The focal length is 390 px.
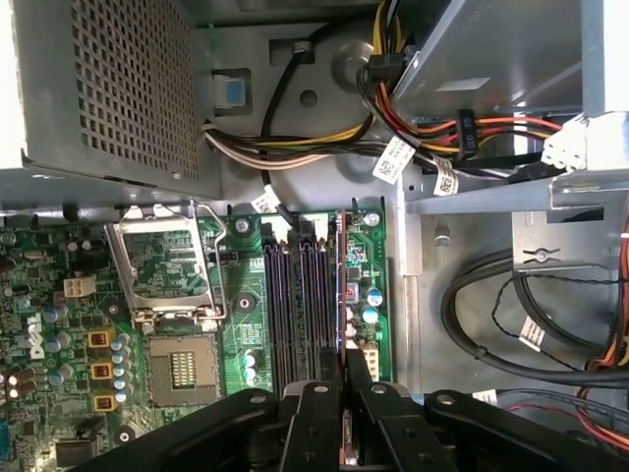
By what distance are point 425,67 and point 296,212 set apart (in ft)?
0.35

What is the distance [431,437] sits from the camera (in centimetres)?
8.4

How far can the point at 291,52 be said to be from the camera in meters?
0.22

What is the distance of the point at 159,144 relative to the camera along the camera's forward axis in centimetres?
14.0

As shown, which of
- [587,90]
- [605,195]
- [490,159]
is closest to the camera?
[587,90]

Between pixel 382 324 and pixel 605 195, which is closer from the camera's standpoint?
pixel 605 195

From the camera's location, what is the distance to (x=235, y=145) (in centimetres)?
20.4

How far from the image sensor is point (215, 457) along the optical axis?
0.09 metres

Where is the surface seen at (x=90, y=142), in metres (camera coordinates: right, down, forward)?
(-0.055, -0.024, 0.095)

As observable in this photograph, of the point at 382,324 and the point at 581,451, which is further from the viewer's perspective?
the point at 382,324

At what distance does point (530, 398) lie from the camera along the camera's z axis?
23.0 cm

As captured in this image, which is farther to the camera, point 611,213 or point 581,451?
point 611,213

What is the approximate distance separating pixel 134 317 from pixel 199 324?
3.5cm

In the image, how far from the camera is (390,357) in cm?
22.5

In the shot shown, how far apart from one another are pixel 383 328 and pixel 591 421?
0.12 m

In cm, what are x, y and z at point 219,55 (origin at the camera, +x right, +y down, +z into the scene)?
(-5.5, -10.6, 22.1)

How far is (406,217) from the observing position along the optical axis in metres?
0.22

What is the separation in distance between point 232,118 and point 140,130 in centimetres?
10.5

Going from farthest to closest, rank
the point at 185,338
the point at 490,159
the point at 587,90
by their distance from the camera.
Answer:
the point at 185,338, the point at 490,159, the point at 587,90

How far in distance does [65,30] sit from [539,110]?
0.21m

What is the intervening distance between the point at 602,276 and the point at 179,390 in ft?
0.74

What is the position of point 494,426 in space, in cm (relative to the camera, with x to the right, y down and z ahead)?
(4.3, 4.4, 9.2)

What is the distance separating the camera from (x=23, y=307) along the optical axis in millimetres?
220
